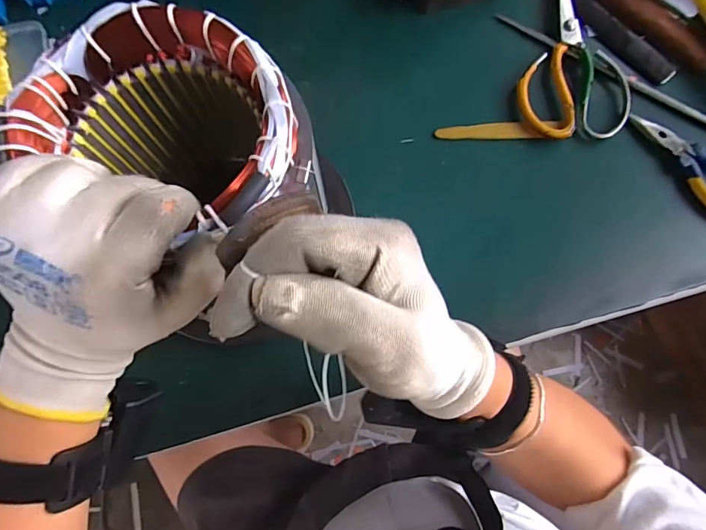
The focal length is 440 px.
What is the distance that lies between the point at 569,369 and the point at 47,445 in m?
1.143

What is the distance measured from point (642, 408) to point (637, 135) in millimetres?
1014

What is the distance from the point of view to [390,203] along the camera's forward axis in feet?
1.354

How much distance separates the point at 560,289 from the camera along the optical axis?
1.272ft

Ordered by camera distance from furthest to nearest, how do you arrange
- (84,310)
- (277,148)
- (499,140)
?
(499,140), (277,148), (84,310)

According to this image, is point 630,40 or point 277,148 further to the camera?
point 630,40

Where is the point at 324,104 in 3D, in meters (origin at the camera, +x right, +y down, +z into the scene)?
(-0.025, -0.152, 0.437)

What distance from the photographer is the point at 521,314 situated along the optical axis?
383 mm

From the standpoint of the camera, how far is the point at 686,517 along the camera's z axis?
8.85 inches

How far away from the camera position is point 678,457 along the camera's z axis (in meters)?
1.089

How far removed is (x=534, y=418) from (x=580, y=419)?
0.054 meters

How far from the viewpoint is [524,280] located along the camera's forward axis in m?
0.393

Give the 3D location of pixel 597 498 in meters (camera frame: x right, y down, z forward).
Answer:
(0.153, 0.146, 0.250)

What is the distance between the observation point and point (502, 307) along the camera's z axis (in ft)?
1.272

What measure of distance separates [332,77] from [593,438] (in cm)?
38.9

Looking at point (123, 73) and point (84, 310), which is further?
point (123, 73)

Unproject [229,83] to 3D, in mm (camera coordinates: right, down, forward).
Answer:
(-72, -107, 278)

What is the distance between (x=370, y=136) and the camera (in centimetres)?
42.8

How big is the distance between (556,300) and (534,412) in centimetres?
17.5

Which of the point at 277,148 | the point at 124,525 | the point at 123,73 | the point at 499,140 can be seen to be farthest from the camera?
the point at 124,525

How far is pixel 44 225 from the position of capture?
0.204 meters

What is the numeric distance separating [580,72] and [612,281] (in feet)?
0.679

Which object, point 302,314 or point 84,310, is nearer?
point 302,314
